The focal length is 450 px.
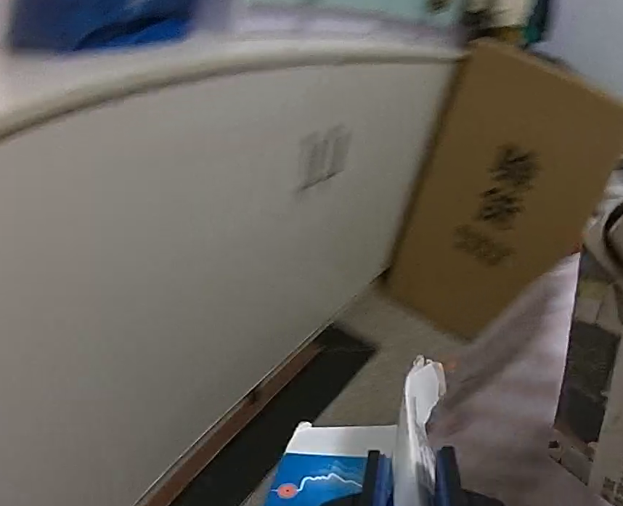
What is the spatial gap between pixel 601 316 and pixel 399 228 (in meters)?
1.17

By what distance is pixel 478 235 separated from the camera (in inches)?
45.34

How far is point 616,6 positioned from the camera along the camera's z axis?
1.19 metres

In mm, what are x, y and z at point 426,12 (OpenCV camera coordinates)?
(238, -597, 952)

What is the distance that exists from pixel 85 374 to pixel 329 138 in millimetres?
525

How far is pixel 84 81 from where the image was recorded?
370 millimetres

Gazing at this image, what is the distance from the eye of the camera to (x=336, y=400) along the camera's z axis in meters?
1.06

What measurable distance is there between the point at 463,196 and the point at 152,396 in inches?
35.22

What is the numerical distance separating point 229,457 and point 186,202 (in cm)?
61.1

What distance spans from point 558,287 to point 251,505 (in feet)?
2.51

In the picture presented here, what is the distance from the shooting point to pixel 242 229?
2.234ft

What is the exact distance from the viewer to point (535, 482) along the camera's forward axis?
21.1 centimetres

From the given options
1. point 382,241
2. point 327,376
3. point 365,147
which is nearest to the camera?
point 365,147

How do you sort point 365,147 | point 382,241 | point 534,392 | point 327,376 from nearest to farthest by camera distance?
point 534,392, point 365,147, point 327,376, point 382,241

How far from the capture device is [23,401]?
0.42 metres

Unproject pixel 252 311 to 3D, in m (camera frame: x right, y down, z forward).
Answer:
(-0.110, 0.105, 0.819)

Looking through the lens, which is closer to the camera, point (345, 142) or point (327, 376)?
point (345, 142)

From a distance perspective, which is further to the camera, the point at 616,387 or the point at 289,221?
the point at 289,221

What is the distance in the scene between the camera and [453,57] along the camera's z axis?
983mm

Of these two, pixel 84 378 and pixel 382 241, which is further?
pixel 382 241

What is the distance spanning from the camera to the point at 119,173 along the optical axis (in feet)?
1.45

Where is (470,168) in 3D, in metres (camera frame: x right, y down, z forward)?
(0.397, -0.230, 1.099)

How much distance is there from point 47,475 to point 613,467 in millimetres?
638
